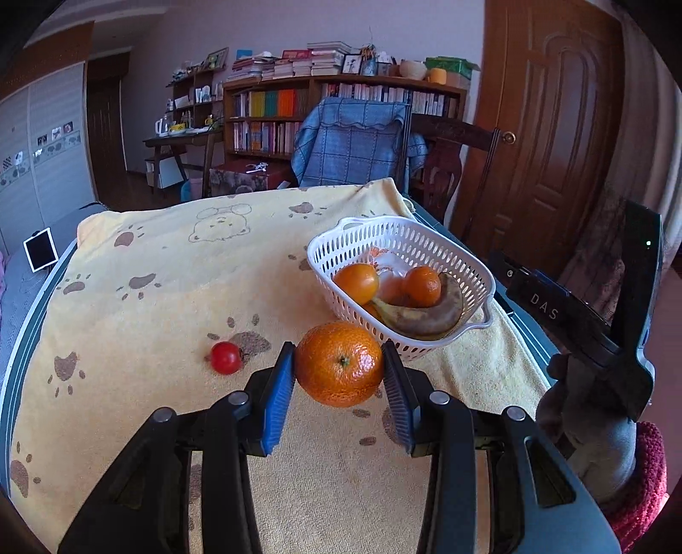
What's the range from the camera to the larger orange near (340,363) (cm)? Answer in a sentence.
Looking through the camera, the larger orange near (340,363) is about 10.2 cm away.
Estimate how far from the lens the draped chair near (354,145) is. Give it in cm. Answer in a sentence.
The draped chair near (354,145) lies at roughly 110.4 cm from the camera.
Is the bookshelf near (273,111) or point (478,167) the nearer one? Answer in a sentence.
Of the bookshelf near (273,111) and point (478,167), the camera is closer to point (478,167).
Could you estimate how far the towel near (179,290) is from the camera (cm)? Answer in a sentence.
The camera sees the towel near (179,290) at a depth of 27.3 cm.
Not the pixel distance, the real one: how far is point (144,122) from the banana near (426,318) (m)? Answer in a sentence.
The distance of point (144,122) from the banana near (426,318) is about 4.541 m.
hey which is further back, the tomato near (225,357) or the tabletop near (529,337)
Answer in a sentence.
For the tomato near (225,357) versus the tabletop near (529,337), the deeper object is the tabletop.
